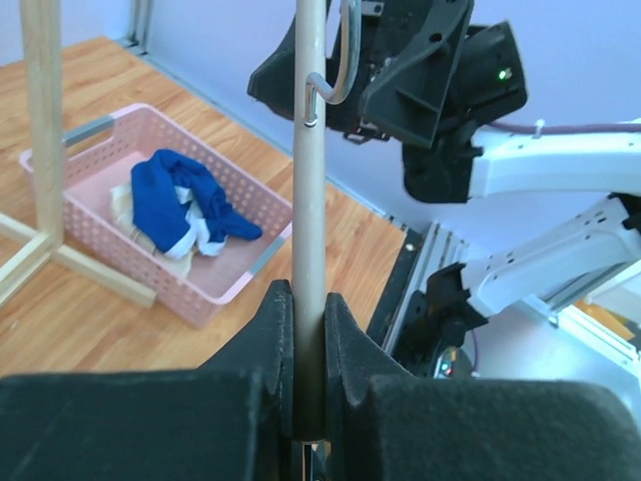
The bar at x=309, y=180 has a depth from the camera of 13.0 cm.
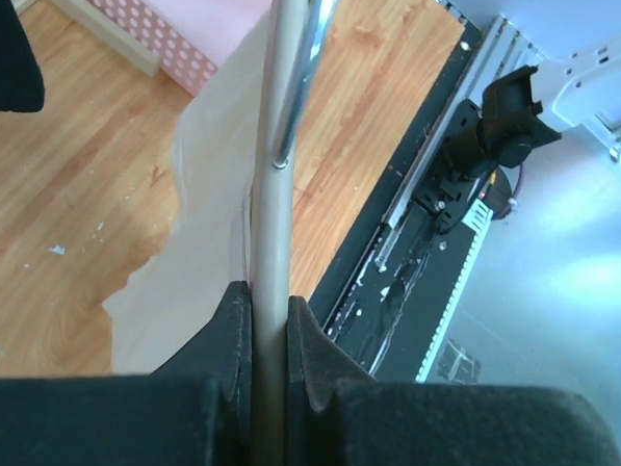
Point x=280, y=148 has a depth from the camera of 12.7 cm.
